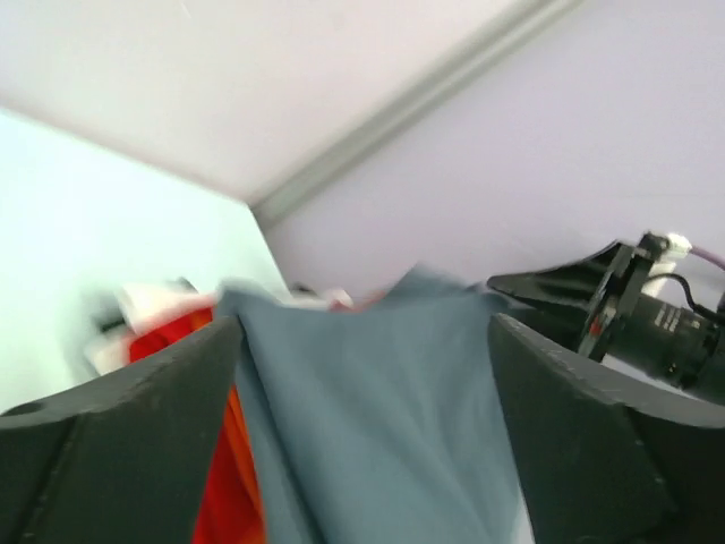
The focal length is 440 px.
1. how far away is point (677, 510) from the camera in this shot
Give it in inches. Format: JSON
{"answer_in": 2.5}
2. Q: distance between point (348, 410) and point (704, 176)? Give it in inches. Format: JSON
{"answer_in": 15.2}
3. Please report the distance between the lens and point (224, 37). Give it in inches. Format: JSON
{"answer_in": 12.6}
4. what depth is point (704, 176) at
Give it in inches. Format: JSON
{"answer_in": 15.7}
5. How much extra distance from the camera does point (109, 220) have compared with point (303, 516)? Give it in inches. Format: JSON
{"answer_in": 5.0}
